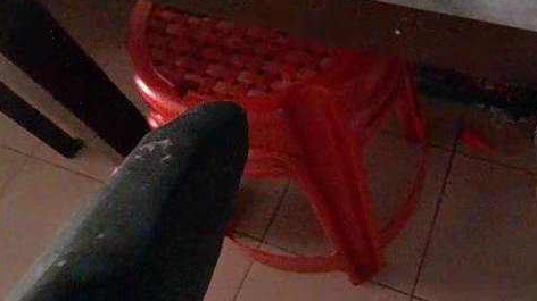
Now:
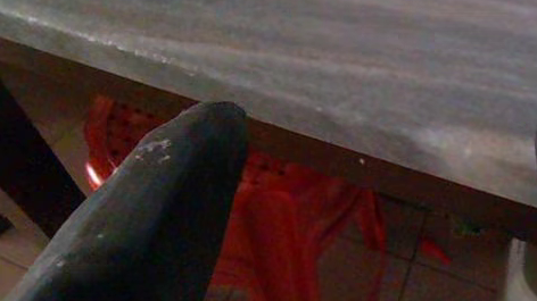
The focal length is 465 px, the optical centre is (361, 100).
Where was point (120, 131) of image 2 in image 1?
[160, 42]
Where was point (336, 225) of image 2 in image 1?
[378, 115]
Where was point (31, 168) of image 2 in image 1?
[86, 86]
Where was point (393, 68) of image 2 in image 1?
out of view
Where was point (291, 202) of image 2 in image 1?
[332, 94]
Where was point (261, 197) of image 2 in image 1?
[302, 91]
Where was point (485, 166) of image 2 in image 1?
out of view
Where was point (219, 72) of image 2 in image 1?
out of view
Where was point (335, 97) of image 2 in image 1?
out of view
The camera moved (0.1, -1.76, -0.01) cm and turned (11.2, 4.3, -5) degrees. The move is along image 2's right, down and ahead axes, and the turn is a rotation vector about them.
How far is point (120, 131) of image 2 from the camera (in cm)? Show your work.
Same point in image 1: (160, 42)
Lens distortion: small
Corrected for the turn = (160, 42) rotated by (-11.2, -4.3, 5) degrees = (121, 113)
Shift in y = 113 - 131 = -18 px
Pixels from centre = 113 - 100 = 13 px
Depth = (focal length * move down - pixels from centre * move ahead) / shift = (465 * (-1.76) - 13 * (-0.01)) / (-18) = (-818.4 - (-0.13)) / (-18) = -818.27 / (-18) = 45.5 cm
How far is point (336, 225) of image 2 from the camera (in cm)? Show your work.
Same point in image 1: (378, 115)
Lens distortion: small
Corrected for the turn = (378, 115) rotated by (-11.2, -4.3, 5) degrees = (338, 208)
Shift in y = 208 - 225 = -17 px
Pixels from centre = 208 - 100 = 108 px
Depth = (focal length * move down - pixels from centre * move ahead) / shift = (465 * (-1.76) - 108 * (-0.01)) / (-17) = (-818.4 - (-1.08)) / (-17) = -817.32 / (-17) = 48.1 cm
